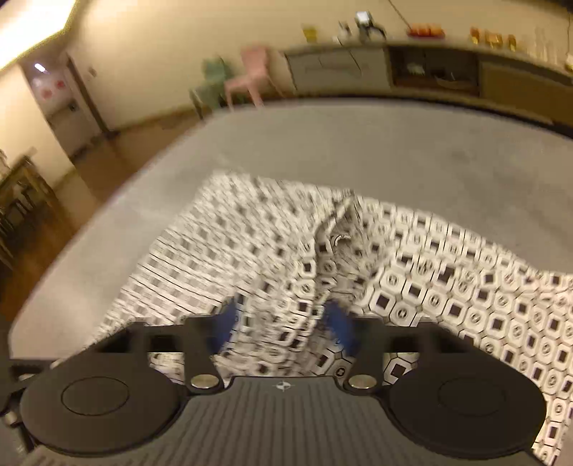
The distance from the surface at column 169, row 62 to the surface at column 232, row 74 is 0.86 m.
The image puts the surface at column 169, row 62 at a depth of 2.11 m.
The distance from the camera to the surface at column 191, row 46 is 1.88 m.
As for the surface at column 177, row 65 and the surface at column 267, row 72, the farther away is the surface at column 177, row 65.
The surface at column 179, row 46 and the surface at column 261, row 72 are 1.07 m apart.
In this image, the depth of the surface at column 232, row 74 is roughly 2.00 m.
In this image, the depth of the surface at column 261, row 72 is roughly 1.75 m.
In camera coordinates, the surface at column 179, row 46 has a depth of 1.92 m.
